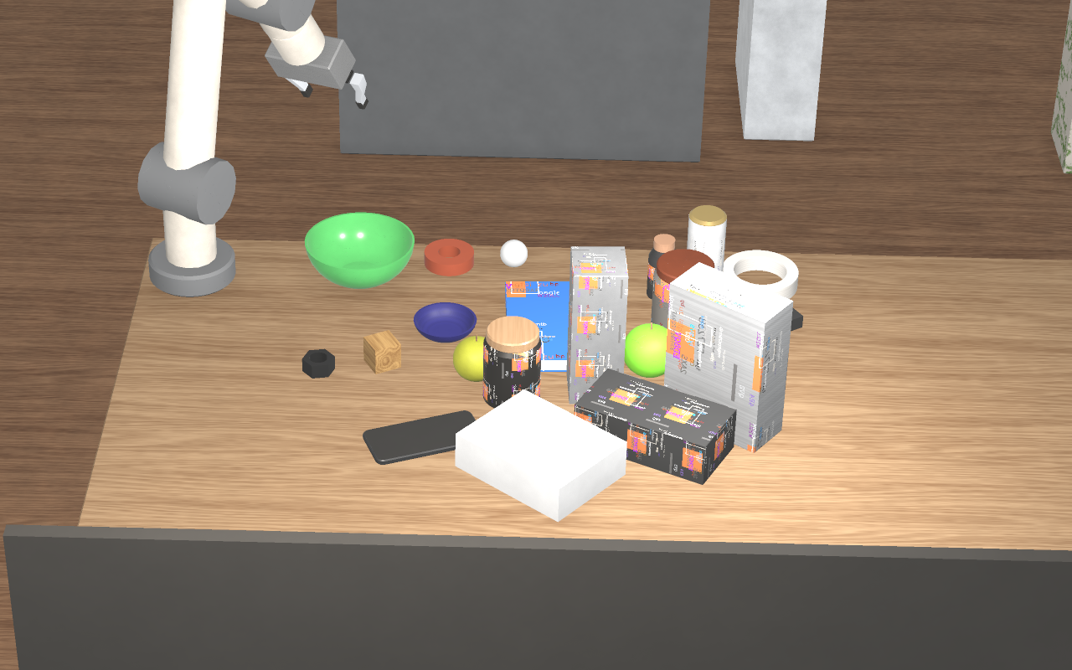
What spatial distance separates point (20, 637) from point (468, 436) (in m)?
0.667

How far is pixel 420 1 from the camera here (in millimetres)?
5432

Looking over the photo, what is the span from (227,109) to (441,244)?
217.0cm

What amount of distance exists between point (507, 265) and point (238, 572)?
0.995 metres

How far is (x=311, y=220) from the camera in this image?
5410mm

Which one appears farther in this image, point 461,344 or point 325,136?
point 325,136

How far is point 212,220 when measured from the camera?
3.594 meters

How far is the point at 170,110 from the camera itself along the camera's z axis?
11.600ft

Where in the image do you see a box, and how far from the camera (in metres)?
(595,316), 3.365 metres

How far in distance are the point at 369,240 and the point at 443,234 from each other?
1644mm

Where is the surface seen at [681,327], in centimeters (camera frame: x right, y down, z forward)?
(18.8, -0.9, 334.1)

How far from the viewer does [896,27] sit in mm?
6204

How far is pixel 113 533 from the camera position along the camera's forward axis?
2.813m

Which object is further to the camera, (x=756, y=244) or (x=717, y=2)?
(x=717, y=2)

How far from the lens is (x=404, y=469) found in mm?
3316

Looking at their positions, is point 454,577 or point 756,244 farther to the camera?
point 756,244

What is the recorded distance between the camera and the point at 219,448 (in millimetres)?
3345

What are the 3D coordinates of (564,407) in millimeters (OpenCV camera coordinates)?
(37, 96, 3437)
